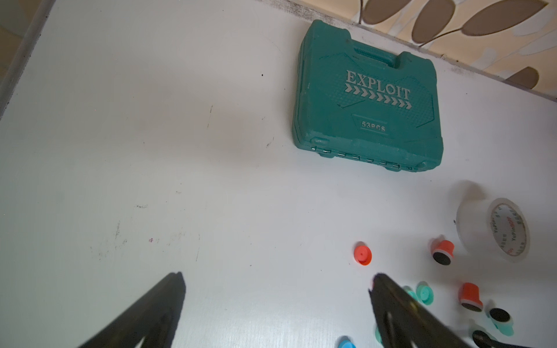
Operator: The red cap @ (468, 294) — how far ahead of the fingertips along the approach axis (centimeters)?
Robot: 13.7 centimeters
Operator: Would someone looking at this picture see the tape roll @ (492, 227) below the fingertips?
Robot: no
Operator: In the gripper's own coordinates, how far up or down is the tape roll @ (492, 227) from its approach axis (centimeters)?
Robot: 12.8 centimeters down
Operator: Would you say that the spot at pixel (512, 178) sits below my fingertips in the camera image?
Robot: no
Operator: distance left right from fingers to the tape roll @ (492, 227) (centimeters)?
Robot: 34.8 centimeters right
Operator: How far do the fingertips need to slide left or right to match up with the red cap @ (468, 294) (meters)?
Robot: 0.313 meters right
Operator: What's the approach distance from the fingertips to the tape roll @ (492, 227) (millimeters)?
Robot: 181 millimeters
